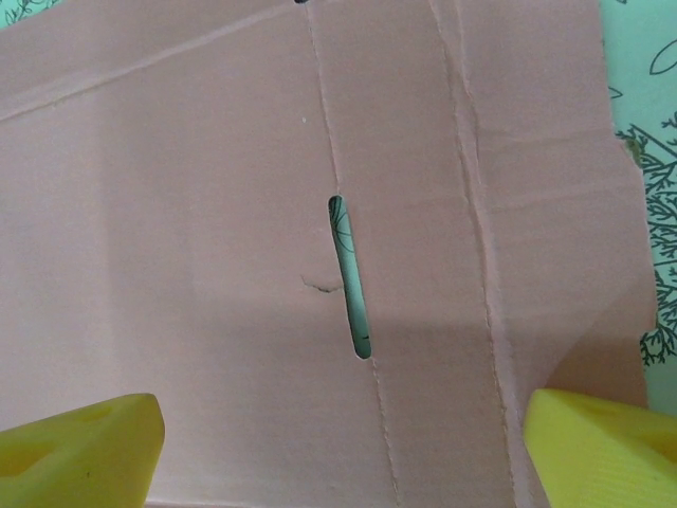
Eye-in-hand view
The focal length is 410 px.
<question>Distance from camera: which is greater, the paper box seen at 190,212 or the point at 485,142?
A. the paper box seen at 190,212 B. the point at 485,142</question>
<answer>A. the paper box seen at 190,212</answer>
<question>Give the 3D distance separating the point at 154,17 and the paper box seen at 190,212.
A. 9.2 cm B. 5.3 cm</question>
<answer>B. 5.3 cm</answer>
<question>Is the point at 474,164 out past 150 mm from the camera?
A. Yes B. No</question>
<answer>B. No</answer>
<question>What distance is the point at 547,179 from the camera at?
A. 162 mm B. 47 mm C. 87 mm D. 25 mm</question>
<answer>C. 87 mm</answer>
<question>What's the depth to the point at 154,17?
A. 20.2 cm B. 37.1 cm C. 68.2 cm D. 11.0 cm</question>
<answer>D. 11.0 cm</answer>
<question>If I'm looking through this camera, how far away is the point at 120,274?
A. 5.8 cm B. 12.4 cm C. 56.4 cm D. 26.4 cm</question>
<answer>B. 12.4 cm</answer>
